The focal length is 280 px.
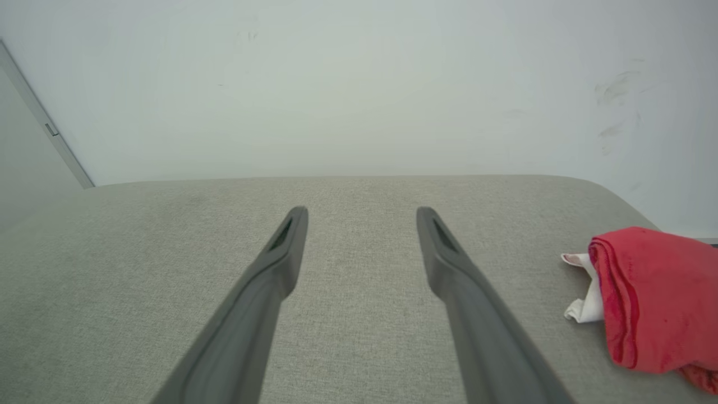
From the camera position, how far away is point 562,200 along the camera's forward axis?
408 millimetres

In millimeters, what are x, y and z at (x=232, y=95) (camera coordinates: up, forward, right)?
(239, 628, -288)

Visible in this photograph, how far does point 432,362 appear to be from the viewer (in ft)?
0.735

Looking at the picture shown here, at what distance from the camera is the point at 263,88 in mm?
612

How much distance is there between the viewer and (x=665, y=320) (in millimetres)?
193

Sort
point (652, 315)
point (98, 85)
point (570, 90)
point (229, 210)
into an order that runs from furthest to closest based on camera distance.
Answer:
point (98, 85) > point (570, 90) > point (229, 210) > point (652, 315)

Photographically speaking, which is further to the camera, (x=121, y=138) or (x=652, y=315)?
(x=121, y=138)

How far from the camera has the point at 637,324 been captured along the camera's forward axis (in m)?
0.197

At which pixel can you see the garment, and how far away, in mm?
(651, 297), 200 mm

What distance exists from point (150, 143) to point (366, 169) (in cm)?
58.8

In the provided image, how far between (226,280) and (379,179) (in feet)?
0.963

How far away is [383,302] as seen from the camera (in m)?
0.270

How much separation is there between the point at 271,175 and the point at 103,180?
0.575m

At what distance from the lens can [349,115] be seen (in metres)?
0.618

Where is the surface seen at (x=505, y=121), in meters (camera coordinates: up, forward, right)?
(0.167, 0.584, 0.312)

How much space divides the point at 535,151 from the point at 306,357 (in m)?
0.625

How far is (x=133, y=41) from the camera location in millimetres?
594
